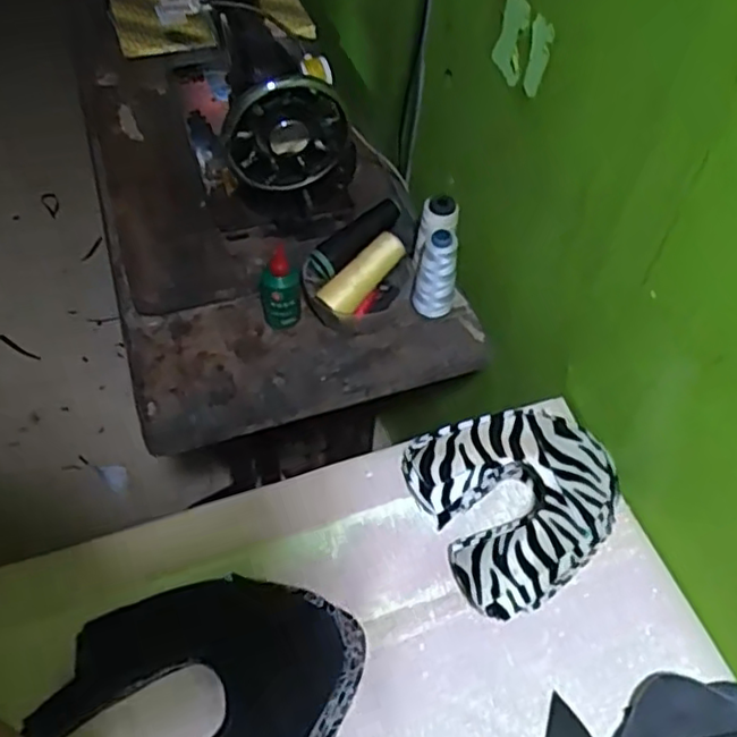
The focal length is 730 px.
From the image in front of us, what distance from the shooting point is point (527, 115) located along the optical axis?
83.7 cm

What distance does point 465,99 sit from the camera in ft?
2.899

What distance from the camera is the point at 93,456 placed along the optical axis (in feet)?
5.350

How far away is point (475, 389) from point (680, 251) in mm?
567

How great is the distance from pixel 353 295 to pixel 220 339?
0.524 feet

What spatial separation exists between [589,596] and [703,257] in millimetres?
317

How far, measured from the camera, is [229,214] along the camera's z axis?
36.45 inches

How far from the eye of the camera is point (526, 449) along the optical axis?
664mm

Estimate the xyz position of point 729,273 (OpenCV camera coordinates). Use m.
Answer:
(0.262, -0.069, 0.521)

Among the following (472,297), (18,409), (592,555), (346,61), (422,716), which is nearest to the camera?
(422,716)

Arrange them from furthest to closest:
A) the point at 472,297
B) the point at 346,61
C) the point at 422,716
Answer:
the point at 346,61
the point at 472,297
the point at 422,716

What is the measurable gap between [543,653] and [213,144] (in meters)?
0.776

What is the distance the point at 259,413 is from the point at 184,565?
0.578 ft

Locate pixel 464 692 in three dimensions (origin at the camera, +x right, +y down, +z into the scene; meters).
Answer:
(0.079, 0.264, 0.616)

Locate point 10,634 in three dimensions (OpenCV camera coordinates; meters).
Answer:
(-0.299, 0.220, 0.629)

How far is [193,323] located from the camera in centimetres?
84.0

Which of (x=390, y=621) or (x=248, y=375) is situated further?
(x=248, y=375)

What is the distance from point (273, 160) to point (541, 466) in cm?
43.8

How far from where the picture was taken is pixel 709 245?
532 millimetres

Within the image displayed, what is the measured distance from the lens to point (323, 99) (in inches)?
29.56

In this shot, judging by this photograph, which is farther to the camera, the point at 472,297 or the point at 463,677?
the point at 472,297

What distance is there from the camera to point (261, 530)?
26.93 inches

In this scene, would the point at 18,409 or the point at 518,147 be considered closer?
the point at 518,147
